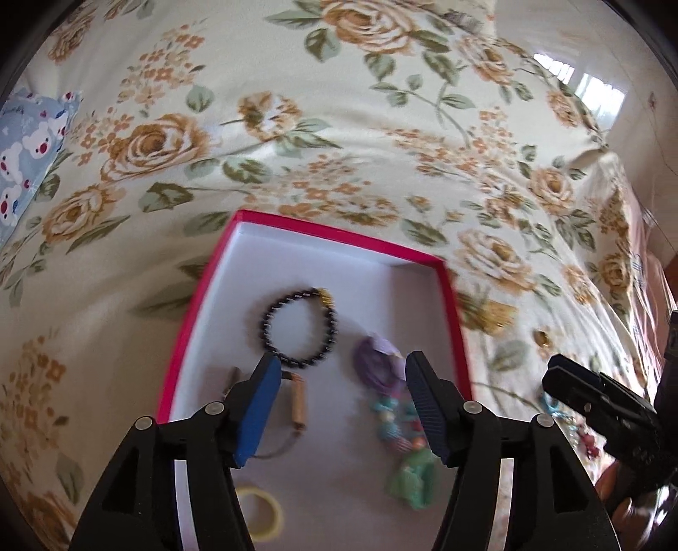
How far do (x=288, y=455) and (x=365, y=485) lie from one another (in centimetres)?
5.7

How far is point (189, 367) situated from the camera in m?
0.152

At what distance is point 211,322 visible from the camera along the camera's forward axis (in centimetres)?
17.9

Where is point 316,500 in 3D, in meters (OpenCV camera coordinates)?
(-0.018, 0.137, 0.129)

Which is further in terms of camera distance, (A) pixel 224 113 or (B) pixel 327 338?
(A) pixel 224 113

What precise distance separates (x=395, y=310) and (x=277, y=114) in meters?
0.334

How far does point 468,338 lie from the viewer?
24.5cm

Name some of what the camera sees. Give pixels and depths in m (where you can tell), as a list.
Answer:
- gold ring [541, 338]
- gold tassel [496, 316]: 0.268 m
- black bead bracelet [302, 329]
- yellow ring [261, 515]
- colourful bead string [392, 420]
- blue patterned pillow [30, 153]

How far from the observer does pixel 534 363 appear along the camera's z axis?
23.9cm

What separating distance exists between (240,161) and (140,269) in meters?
0.205

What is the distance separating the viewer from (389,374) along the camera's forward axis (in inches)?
7.23

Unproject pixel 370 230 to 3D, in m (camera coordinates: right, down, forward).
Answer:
(0.031, -0.070, 0.297)

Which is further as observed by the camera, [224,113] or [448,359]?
[224,113]

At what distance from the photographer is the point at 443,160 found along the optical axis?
1.419 feet

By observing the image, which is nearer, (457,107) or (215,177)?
(215,177)

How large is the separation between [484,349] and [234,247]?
267 millimetres

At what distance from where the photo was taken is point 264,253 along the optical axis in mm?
228

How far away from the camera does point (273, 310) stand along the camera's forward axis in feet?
0.654
